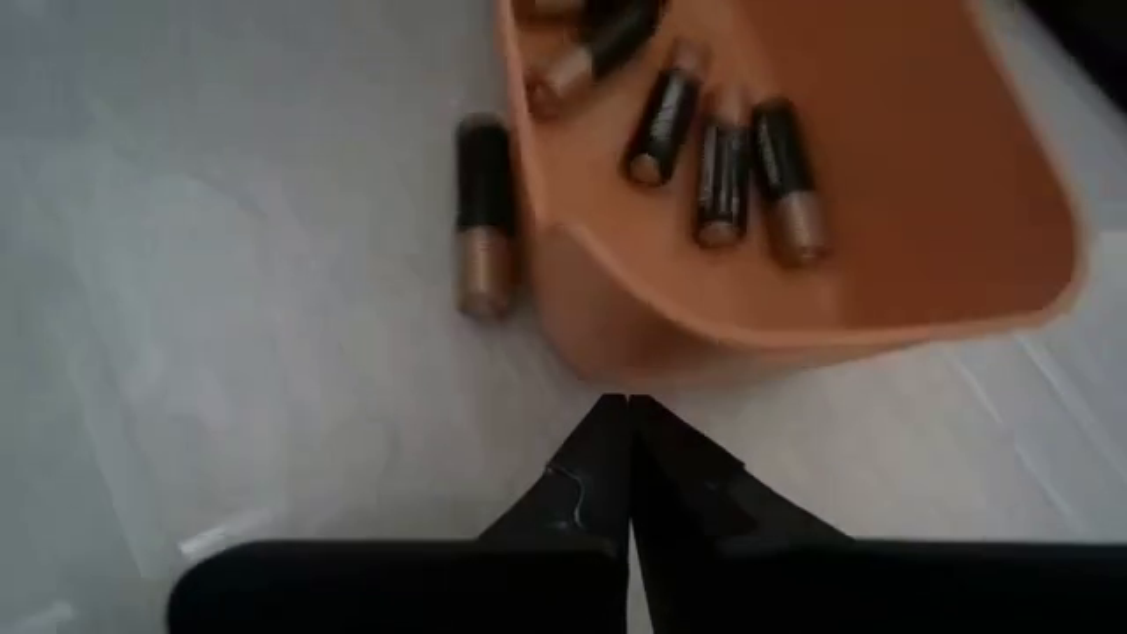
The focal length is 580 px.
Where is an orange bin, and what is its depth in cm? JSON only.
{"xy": [953, 265], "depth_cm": 13.8}
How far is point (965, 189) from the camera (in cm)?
13.6
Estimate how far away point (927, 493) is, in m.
0.15
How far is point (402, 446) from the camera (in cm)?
12.5
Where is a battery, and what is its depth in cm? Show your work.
Location: (659, 138)
Edge pixels: (645, 104), (691, 122)
Size in the image = sqrt((691 - 645)**2 + (122 - 104)**2) = 49 px
Physical size ~ 1.4 cm
Depth = focal length * physical size / size in the image = 580 * 1.4 / 49 = 16.6 cm
